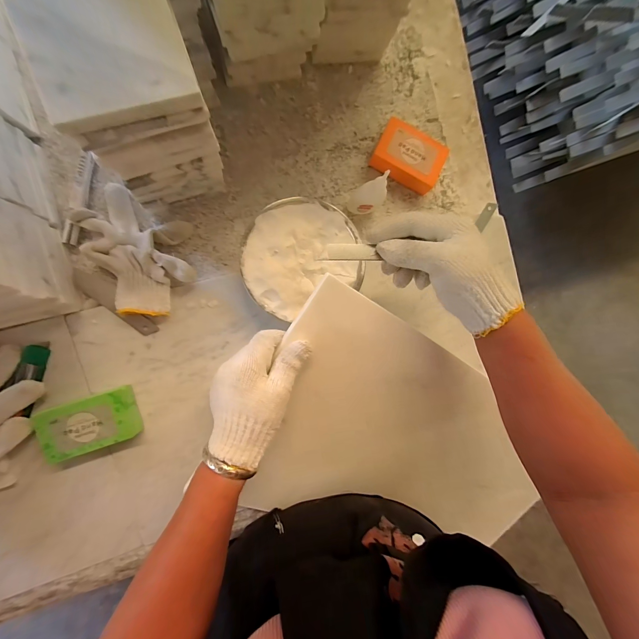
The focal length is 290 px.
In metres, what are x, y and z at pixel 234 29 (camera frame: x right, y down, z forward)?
(-0.081, -0.275, 0.278)

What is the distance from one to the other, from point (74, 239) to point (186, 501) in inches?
12.97

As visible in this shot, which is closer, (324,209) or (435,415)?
(324,209)

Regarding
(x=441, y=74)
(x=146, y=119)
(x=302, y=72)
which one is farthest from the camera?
(x=441, y=74)

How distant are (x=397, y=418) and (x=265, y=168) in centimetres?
38.1

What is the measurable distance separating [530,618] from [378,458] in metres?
0.238

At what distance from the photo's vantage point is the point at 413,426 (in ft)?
1.329

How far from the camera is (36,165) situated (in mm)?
340

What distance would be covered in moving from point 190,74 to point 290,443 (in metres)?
0.362

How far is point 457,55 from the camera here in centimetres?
44.2

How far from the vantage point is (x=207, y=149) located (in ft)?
0.964

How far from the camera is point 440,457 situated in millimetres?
437

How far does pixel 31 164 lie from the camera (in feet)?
1.095

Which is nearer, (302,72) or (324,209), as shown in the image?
(324,209)

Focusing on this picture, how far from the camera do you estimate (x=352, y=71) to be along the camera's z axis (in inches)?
16.29

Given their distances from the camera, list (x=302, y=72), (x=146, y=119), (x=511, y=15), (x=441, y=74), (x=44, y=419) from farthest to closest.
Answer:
(x=511, y=15) → (x=441, y=74) → (x=302, y=72) → (x=44, y=419) → (x=146, y=119)

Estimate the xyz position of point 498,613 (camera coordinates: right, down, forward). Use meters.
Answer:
(0.116, 0.191, 0.188)

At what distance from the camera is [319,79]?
1.329 ft

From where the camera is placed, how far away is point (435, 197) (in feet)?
1.420

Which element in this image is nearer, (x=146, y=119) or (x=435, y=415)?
(x=146, y=119)

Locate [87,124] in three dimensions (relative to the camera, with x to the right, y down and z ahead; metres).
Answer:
(-0.165, -0.138, 0.208)

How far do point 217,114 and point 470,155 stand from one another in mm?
374

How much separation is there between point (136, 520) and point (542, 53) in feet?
5.525
